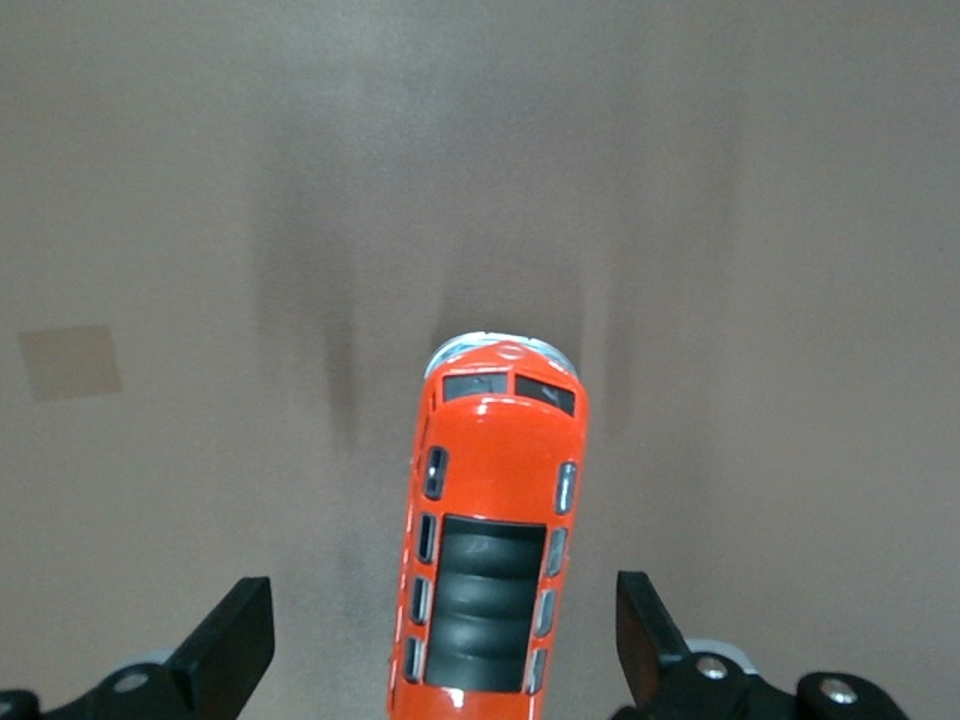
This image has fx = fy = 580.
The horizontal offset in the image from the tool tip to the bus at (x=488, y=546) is 1.1cm to the right.
